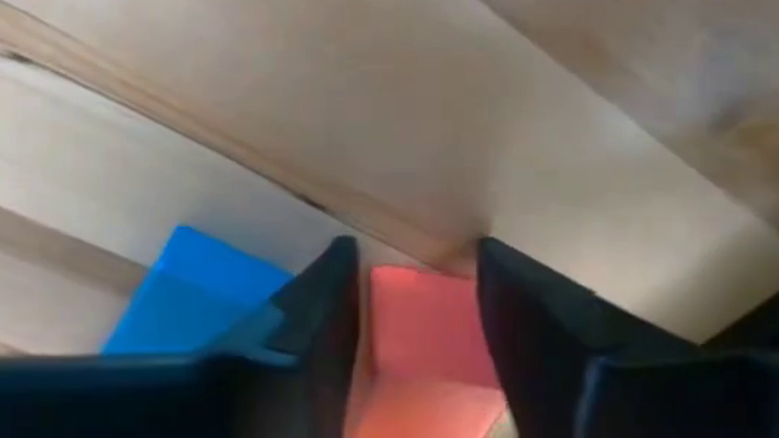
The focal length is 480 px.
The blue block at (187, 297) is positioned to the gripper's left.
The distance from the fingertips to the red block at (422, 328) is 1.6 cm.
